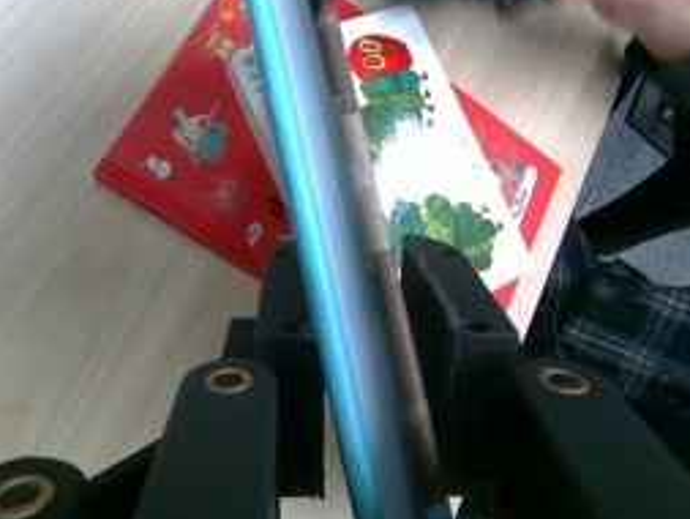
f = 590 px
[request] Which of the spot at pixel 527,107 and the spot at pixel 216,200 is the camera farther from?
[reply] The spot at pixel 527,107.
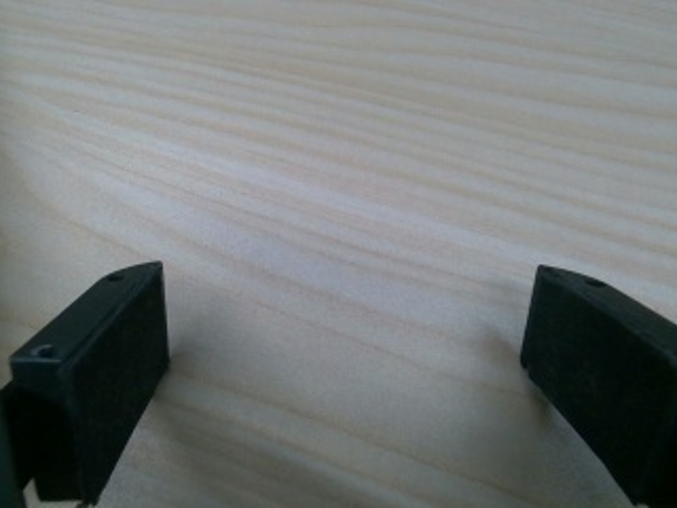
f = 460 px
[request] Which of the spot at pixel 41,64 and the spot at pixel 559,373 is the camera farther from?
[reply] The spot at pixel 41,64.
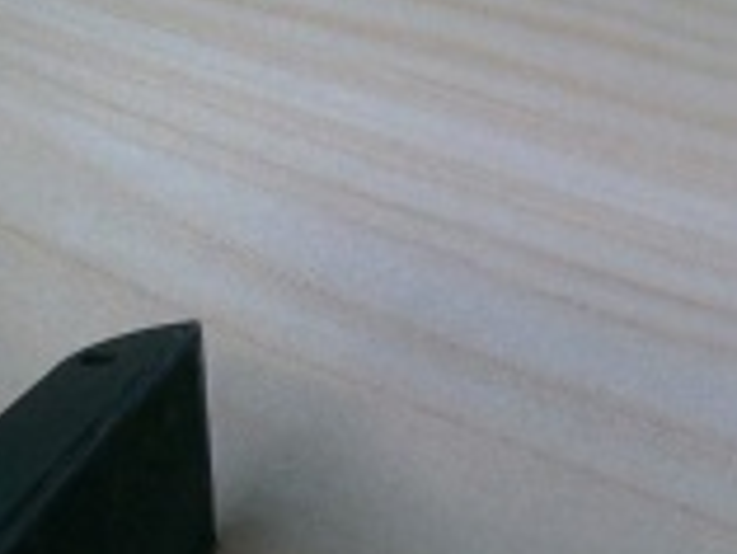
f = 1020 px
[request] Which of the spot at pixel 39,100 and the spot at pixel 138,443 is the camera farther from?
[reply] The spot at pixel 39,100.
